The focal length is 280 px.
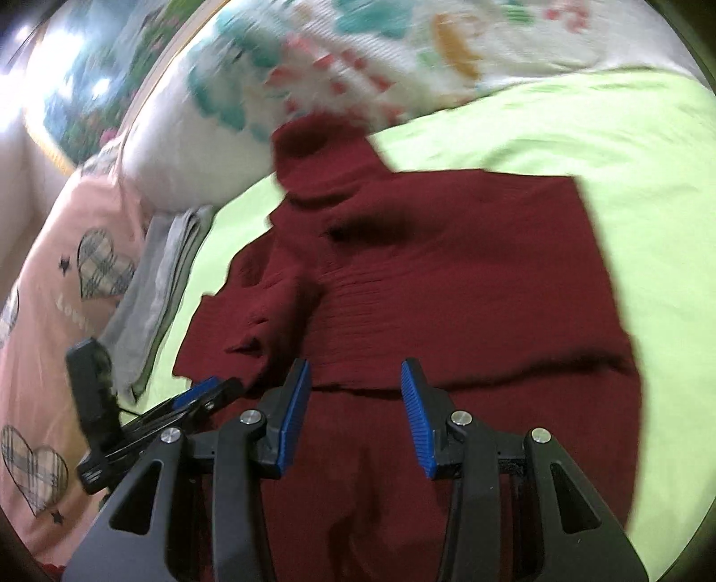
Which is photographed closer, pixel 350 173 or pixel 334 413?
pixel 334 413

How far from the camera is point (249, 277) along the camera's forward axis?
371 mm

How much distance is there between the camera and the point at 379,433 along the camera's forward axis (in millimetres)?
177

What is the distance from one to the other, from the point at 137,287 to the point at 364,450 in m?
0.752

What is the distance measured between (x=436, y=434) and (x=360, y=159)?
1.201ft

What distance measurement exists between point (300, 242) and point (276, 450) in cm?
27.6

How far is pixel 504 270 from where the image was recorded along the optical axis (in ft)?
0.607

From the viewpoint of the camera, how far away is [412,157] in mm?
319

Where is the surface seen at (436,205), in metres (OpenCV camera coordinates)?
(0.075, -0.084, 0.239)

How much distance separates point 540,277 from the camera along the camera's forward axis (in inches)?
6.38

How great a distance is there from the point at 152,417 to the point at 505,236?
0.313 m

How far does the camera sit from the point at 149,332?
1.520ft

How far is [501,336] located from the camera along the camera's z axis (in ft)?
0.535

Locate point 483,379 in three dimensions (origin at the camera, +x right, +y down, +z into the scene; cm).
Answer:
(8.2, 5.3, 15.6)

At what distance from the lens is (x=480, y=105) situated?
296mm

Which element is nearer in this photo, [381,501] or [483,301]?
[381,501]

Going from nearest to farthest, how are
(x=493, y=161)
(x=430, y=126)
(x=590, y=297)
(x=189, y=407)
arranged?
(x=590, y=297)
(x=189, y=407)
(x=493, y=161)
(x=430, y=126)
